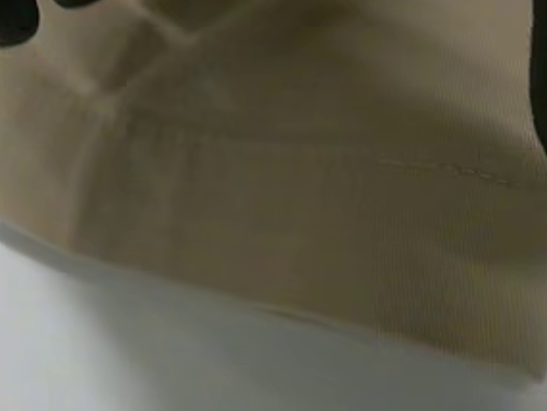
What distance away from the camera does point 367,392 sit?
0.139 m

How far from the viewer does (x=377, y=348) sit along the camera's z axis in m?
0.143

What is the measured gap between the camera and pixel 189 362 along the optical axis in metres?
0.155

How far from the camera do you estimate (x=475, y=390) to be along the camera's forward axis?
0.433 ft

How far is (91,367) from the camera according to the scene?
164 millimetres

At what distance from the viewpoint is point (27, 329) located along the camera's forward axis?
6.96 inches

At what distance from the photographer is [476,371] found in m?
0.134

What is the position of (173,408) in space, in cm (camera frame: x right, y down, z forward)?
(-2.0, 3.9, 15.1)

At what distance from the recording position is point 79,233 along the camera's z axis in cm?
18.0

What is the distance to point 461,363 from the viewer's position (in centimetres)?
13.5
